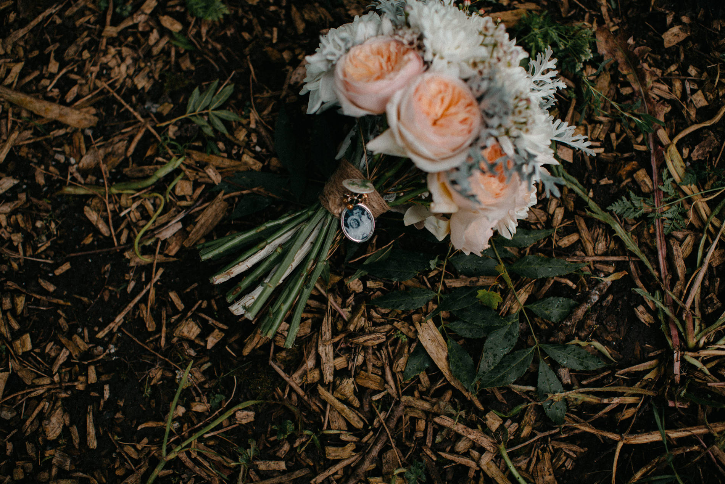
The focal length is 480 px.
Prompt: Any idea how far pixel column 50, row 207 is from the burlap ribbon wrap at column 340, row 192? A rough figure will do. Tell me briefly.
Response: Estimated: 332mm.

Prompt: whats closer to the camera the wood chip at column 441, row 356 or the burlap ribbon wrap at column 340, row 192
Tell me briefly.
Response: Closer: the burlap ribbon wrap

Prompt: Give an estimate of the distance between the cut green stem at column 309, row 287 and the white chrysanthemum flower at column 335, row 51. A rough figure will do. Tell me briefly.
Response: Estimated: 214mm.

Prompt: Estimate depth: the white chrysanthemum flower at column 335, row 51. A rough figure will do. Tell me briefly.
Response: 353mm from the camera.

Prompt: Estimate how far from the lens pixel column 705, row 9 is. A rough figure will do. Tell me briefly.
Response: 549mm or so.

